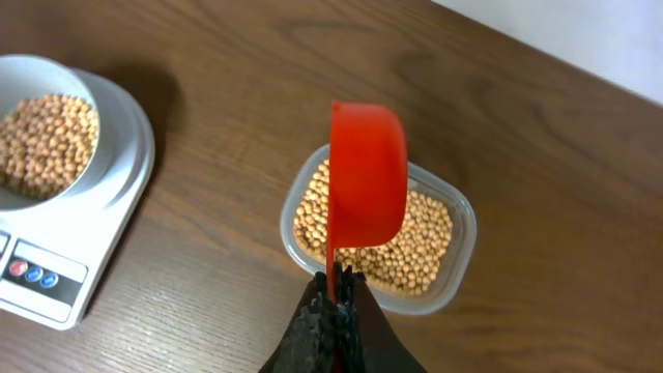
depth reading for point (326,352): 6.3 centimetres
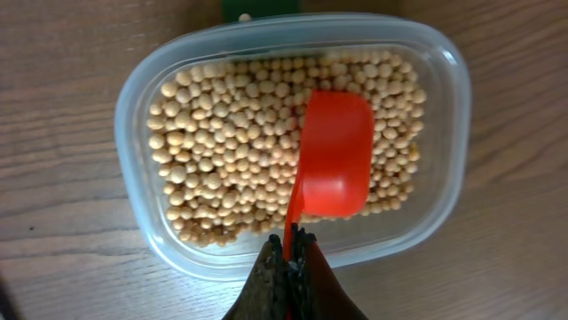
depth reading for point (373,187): 17.0 centimetres
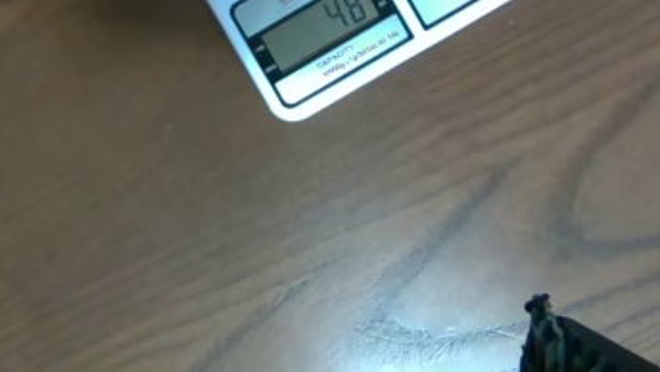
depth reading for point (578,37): 30.8 centimetres
